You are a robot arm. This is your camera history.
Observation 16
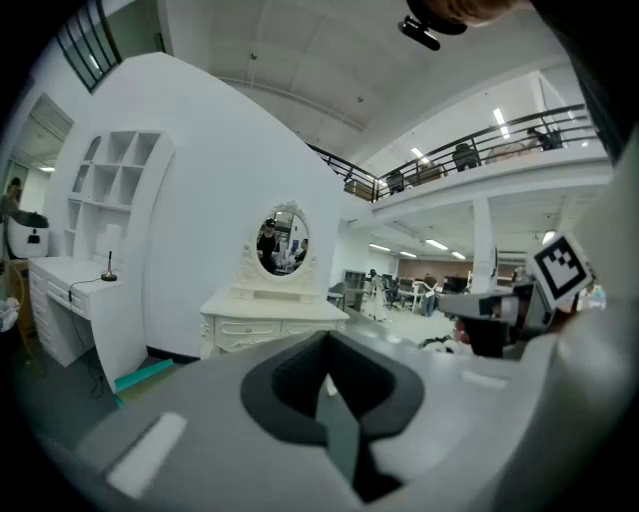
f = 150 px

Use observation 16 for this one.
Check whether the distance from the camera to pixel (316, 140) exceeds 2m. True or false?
true

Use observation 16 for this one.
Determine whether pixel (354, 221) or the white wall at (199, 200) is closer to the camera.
the white wall at (199, 200)

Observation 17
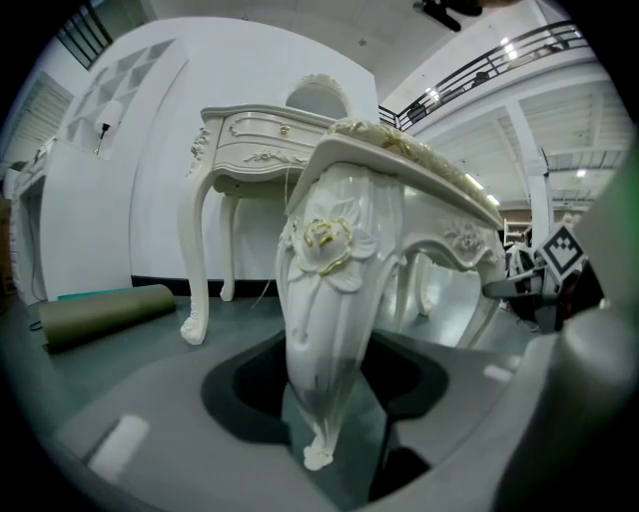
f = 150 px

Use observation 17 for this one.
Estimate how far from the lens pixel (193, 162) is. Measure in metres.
approx. 0.31m

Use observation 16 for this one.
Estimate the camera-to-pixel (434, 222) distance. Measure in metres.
approx. 3.27m

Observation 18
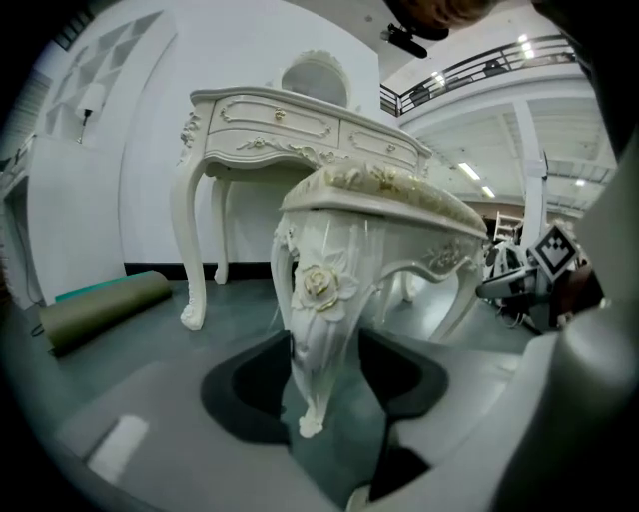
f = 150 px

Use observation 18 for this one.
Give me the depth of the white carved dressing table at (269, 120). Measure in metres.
approx. 0.32m

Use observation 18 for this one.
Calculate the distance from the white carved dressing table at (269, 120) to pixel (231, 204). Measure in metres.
approx. 0.51m

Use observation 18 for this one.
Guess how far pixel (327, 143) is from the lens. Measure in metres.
approx. 0.41m

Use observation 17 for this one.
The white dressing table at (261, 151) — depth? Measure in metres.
approx. 0.35m

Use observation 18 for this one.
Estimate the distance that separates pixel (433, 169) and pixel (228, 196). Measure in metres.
approx. 5.52m

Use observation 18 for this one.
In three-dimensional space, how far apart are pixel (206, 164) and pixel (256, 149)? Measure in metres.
approx. 0.16m

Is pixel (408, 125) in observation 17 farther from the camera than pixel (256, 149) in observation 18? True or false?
true

